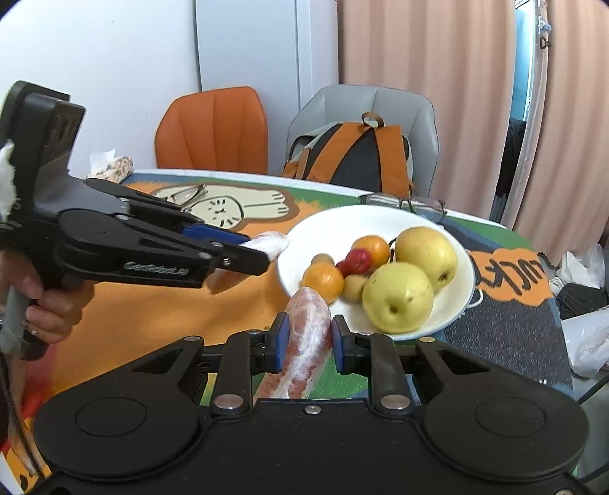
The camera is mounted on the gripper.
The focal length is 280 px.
Let me know the depth of the surface at (410, 72). No need to be exact.
=> 1136 mm
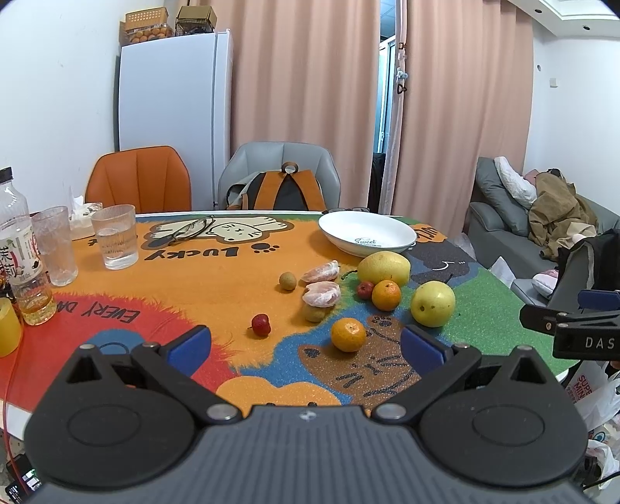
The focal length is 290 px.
Let me know the depth of the surface at (473, 157). No need to be exact.
=> 1867 mm
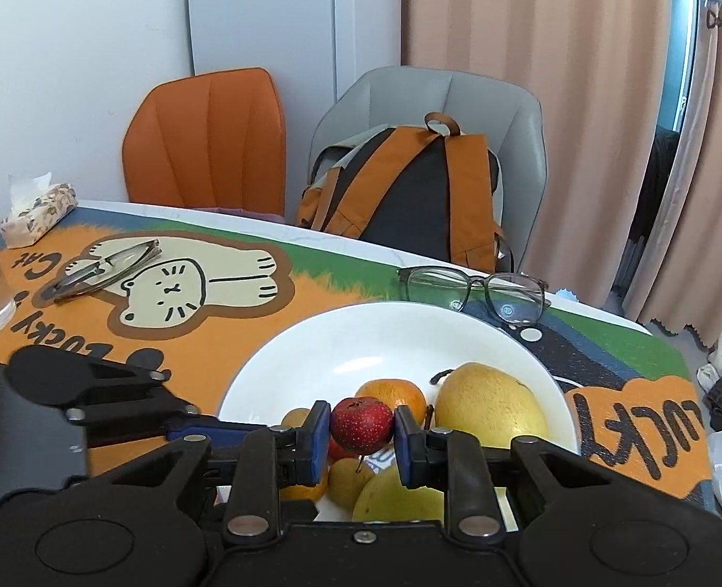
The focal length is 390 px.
Let me know the depth of the surface at (170, 472). No need to be exact.
=> 68 mm
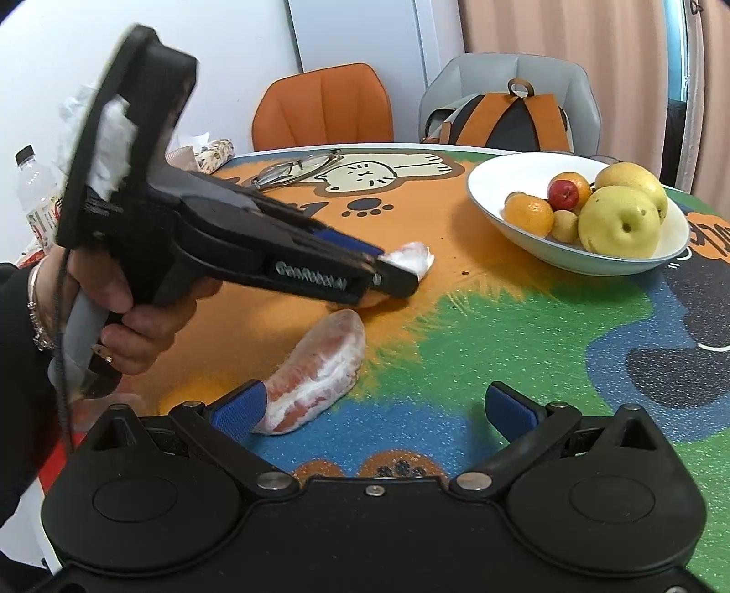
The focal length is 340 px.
Let me know the depth of the surface at (214, 444). No need to be exact.
=> 66 mm
